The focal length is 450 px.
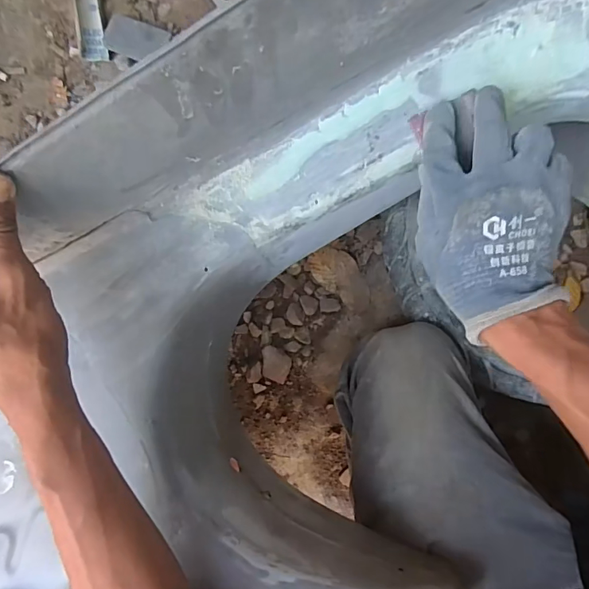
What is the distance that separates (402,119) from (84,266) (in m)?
0.295

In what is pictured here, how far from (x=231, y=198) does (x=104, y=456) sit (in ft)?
0.739

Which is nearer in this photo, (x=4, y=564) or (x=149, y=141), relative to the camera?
(x=149, y=141)

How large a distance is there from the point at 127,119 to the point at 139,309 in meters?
0.162

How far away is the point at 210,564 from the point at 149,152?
1.025 ft

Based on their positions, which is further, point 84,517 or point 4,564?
point 4,564

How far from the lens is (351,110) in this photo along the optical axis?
0.386 meters

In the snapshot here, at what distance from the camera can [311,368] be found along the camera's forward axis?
2.391 feet

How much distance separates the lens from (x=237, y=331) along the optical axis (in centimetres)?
74.0

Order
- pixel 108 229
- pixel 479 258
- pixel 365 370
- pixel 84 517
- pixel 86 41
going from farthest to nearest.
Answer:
pixel 86 41 → pixel 365 370 → pixel 108 229 → pixel 479 258 → pixel 84 517

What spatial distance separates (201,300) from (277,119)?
0.161 m

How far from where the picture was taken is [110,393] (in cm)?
36.7

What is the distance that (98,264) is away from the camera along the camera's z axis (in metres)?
0.385

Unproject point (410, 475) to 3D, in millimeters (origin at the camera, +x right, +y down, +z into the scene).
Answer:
(124, 194, 474)

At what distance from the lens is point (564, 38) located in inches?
15.36

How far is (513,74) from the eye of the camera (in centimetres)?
39.4

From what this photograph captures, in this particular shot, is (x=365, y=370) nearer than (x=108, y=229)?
No

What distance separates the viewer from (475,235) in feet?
1.084

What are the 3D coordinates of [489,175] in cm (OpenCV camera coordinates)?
(13.4, -8.1, 32.9)

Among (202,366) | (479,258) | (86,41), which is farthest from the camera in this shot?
(86,41)

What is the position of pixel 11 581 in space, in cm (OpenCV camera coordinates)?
(-24.5, 24.7, 35.9)

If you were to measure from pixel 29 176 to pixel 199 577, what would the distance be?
1.026ft

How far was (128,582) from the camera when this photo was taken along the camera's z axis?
0.264 metres
